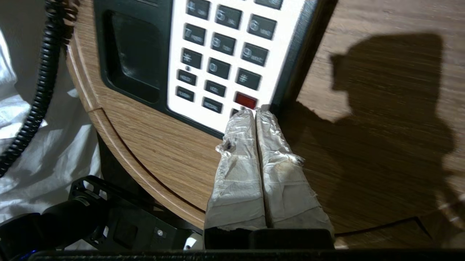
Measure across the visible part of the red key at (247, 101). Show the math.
Real size ≈ 1.3 cm
Endpoints: (236, 97), (256, 104)
Size in pixels = √((256 − 236)² + (104 − 97)²) = 21 px
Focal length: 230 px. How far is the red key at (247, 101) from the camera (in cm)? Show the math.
Depth = focal length × real size / size in pixels = 230 × 1.3 / 21 = 14.2 cm
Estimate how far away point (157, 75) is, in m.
0.17
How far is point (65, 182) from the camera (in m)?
0.60
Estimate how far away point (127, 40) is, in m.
0.17
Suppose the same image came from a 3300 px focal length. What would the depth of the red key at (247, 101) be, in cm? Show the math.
Depth = focal length × real size / size in pixels = 3300 × 1.3 / 21 = 204.3 cm
